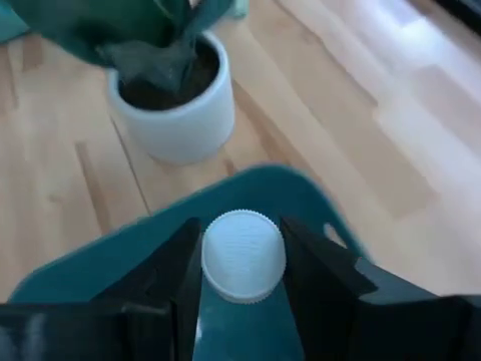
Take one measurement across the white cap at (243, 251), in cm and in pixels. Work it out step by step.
Physical size ≈ 2.8 cm
Endpoints: (243, 210), (243, 303)
Apparent size = 303 − 210 = 93 px
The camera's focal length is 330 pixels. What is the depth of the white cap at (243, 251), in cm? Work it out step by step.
Depth = focal length × physical size / apparent size = 330 × 2.8 / 93 = 9.9 cm
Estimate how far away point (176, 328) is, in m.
0.07
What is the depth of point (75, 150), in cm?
32.0
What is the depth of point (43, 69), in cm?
37.5
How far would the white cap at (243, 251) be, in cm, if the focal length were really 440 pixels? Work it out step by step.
Depth = focal length × physical size / apparent size = 440 × 2.8 / 93 = 13.2 cm
